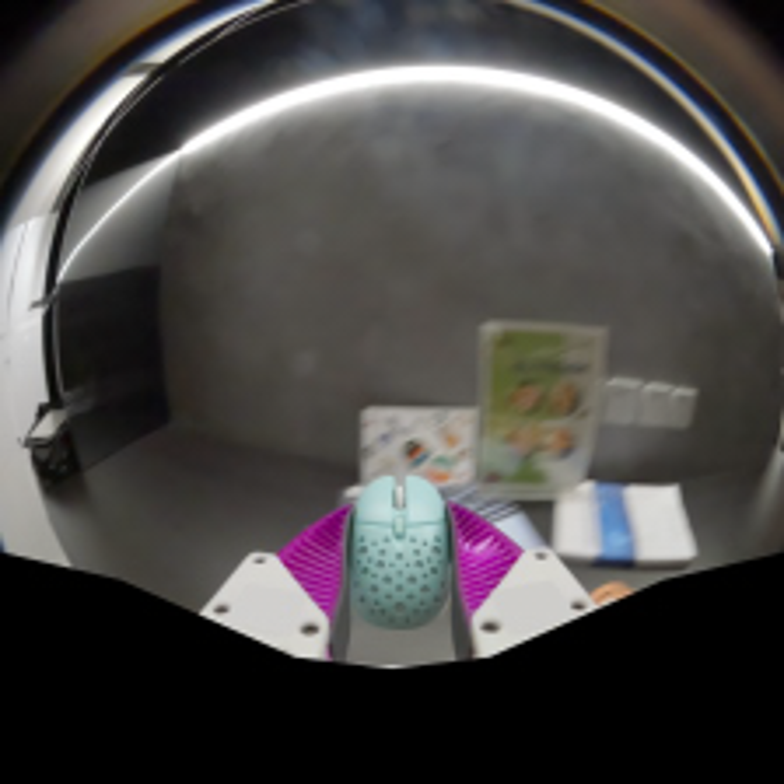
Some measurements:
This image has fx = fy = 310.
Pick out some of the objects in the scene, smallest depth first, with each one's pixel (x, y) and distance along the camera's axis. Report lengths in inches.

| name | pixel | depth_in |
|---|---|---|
| white wall socket | [621, 397] | 19.2 |
| white patterned box | [439, 446] | 22.6 |

